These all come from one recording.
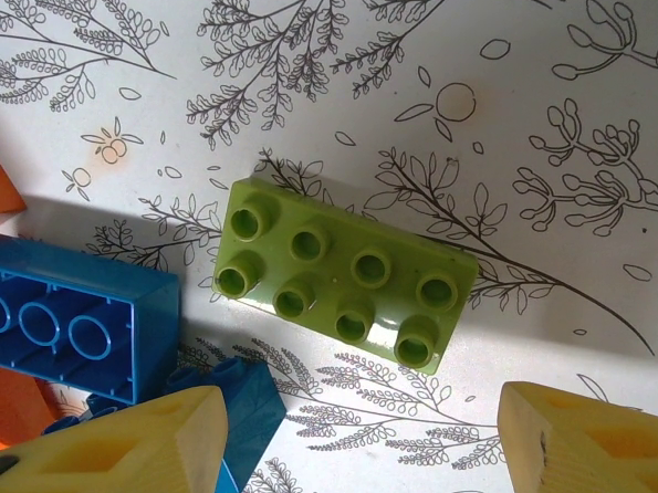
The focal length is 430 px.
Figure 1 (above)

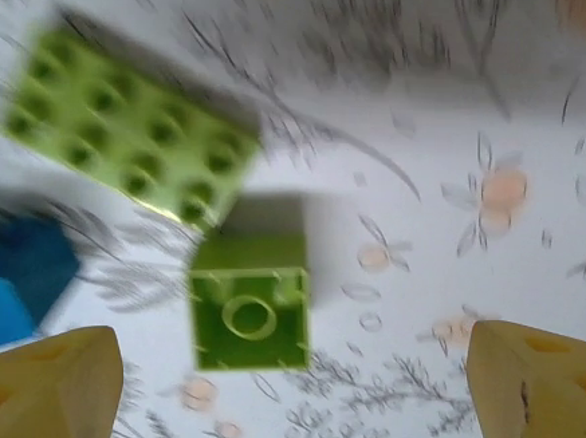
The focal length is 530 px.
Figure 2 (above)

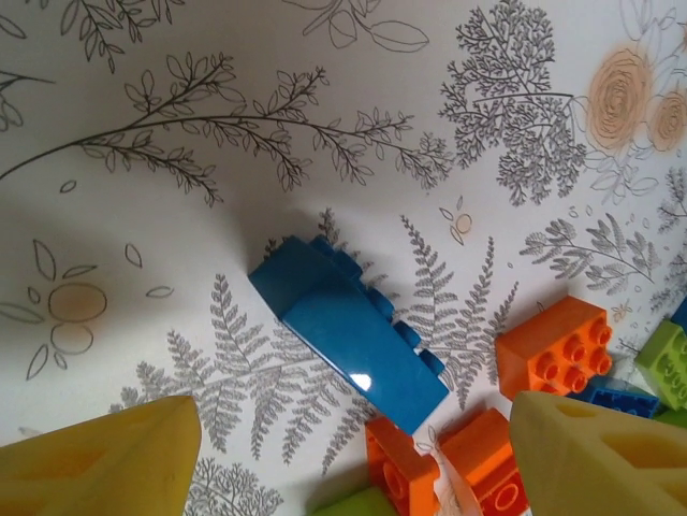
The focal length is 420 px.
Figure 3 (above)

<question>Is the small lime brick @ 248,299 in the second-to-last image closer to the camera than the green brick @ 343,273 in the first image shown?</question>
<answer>Nope.</answer>
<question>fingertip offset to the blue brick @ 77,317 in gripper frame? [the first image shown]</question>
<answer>Left 7.5 cm, then up 0.5 cm, then forward 2.5 cm.</answer>
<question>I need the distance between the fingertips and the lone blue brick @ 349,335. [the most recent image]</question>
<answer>About 2.0 cm.</answer>
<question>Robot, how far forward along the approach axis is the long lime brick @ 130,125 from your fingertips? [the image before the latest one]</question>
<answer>About 5.5 cm.</answer>
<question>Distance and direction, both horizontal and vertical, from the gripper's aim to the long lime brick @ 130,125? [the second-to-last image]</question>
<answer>Left 4.1 cm, then up 2.0 cm.</answer>
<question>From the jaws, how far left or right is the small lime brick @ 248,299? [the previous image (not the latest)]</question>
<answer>Left 1.1 cm.</answer>
